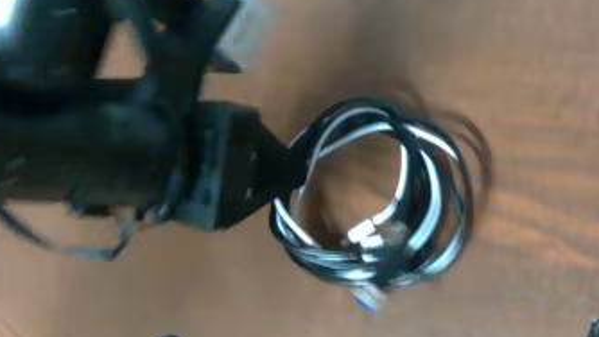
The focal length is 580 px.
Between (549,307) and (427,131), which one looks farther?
(427,131)

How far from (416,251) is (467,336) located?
0.181 feet

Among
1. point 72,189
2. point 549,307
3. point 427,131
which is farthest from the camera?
point 427,131

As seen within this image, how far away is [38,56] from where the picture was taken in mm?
234

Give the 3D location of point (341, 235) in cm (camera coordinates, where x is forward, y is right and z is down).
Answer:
(38.6, 2.9, 4.5)

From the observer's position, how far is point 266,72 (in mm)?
484

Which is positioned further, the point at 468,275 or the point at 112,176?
the point at 468,275

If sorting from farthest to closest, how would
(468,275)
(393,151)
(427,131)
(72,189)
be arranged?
(393,151) > (427,131) > (468,275) > (72,189)

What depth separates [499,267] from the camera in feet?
1.047

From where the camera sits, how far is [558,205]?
1.028 feet

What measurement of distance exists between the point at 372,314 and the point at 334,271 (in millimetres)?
35

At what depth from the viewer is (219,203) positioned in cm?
29.8

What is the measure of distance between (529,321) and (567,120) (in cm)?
12.0

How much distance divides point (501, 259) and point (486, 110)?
9.8cm

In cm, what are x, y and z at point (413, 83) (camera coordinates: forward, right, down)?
(39.9, 8.0, -5.9)

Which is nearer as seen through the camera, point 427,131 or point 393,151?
point 427,131

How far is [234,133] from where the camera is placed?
0.298 metres

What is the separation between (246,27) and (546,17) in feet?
0.631

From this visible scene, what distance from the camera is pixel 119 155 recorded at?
0.901ft

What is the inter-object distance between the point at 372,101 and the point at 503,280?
0.149 m

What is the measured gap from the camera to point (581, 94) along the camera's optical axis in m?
0.329

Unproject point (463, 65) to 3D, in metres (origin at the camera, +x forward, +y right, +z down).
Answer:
(0.382, 0.111, -0.069)

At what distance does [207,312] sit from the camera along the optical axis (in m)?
0.425
